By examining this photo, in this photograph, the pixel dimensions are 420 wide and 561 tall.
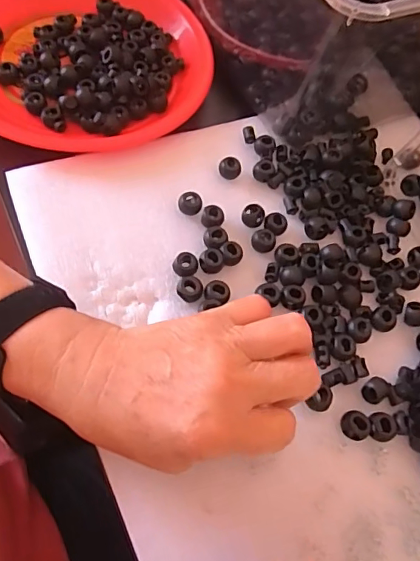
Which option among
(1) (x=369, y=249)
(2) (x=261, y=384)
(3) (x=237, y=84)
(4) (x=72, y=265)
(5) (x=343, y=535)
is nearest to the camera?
(2) (x=261, y=384)

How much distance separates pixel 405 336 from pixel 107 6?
39.7 cm

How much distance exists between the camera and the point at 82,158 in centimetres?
36.1

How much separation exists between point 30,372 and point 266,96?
30.7 centimetres

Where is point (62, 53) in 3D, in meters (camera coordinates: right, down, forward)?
(-0.134, -0.204, 0.418)

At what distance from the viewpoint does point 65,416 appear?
0.250 m

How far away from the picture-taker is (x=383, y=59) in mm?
422

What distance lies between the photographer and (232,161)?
1.248 ft

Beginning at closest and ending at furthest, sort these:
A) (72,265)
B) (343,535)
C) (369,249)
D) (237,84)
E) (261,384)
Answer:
(261,384) < (343,535) < (72,265) < (369,249) < (237,84)

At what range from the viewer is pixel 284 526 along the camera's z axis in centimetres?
28.1

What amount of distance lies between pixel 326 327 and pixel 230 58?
0.834 ft

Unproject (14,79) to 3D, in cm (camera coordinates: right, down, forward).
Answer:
(-16.7, -17.0, 39.3)

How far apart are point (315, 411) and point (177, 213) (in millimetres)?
170

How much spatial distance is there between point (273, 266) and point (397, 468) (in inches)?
5.92

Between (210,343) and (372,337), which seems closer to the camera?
(210,343)

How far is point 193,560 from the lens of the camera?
0.267 metres

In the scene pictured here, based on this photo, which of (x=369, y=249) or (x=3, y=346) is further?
(x=369, y=249)

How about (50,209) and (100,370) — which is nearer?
(100,370)

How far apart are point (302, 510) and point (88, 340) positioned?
15.8 cm

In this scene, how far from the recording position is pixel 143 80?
15.65 inches

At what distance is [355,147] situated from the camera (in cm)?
40.2

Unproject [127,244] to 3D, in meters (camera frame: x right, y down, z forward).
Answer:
(-0.060, -0.027, 0.344)

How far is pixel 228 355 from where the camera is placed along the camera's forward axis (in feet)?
0.795
